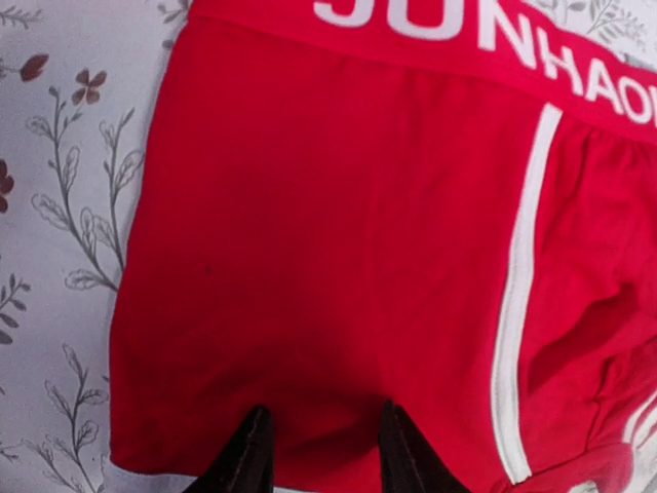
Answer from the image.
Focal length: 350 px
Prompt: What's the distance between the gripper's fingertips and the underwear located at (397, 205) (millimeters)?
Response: 64

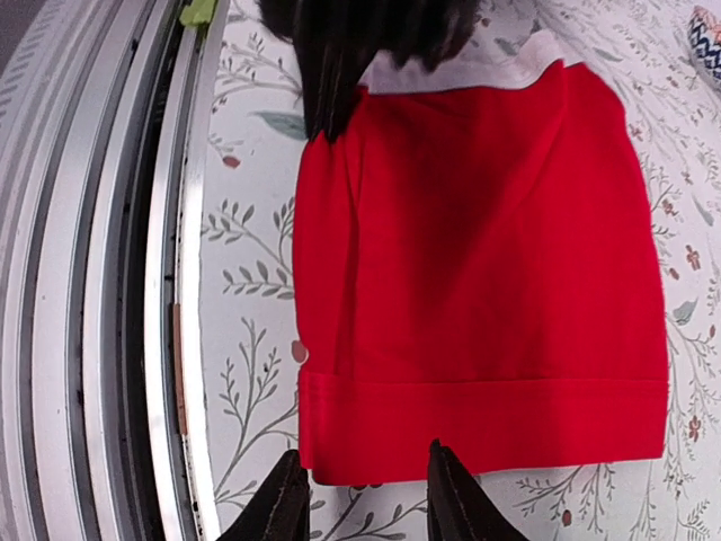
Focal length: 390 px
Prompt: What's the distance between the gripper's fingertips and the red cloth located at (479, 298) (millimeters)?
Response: 78

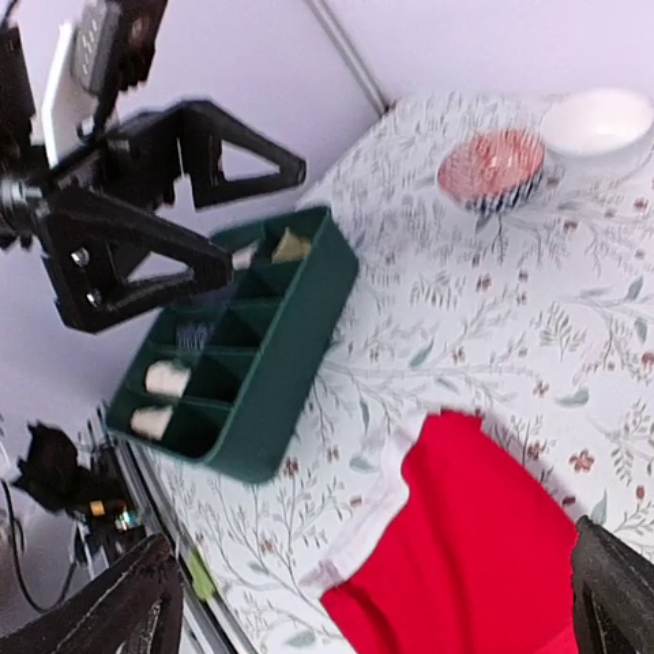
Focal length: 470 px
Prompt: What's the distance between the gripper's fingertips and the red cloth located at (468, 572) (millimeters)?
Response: 224

